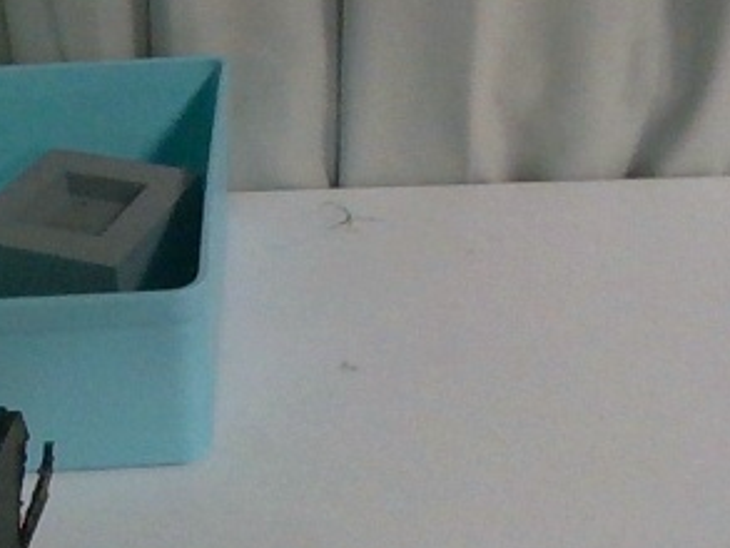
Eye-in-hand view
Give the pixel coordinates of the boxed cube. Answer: (78, 222)
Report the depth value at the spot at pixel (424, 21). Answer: roughly 56 centimetres
